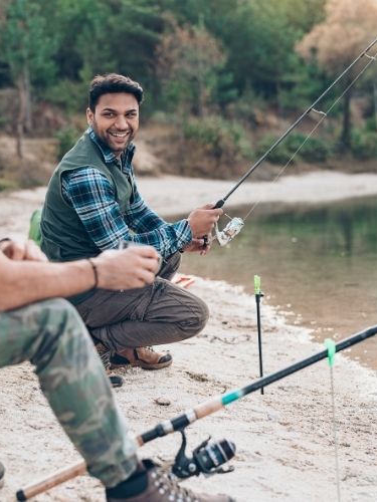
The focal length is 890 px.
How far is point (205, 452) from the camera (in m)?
2.64
